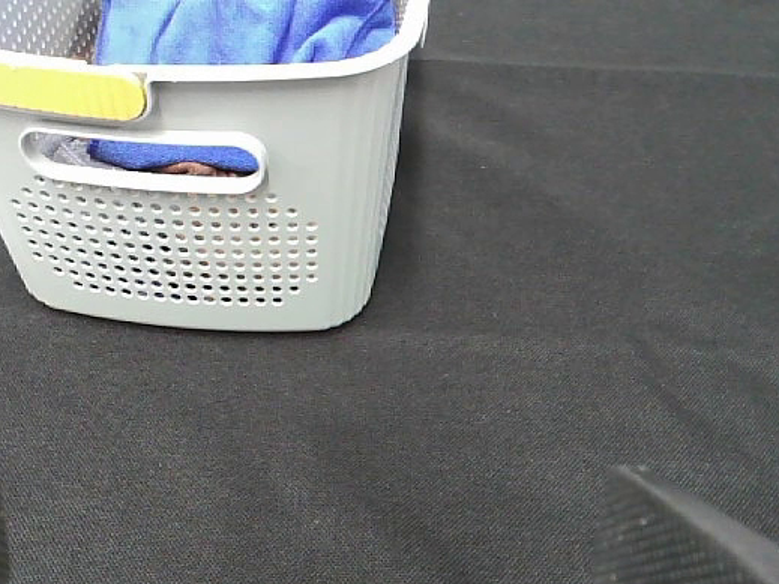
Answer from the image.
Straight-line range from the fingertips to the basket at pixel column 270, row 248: 0.29m.
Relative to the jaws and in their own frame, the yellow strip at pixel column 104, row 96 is 0.08m to the left, 0.05m up and 0.24m forward.
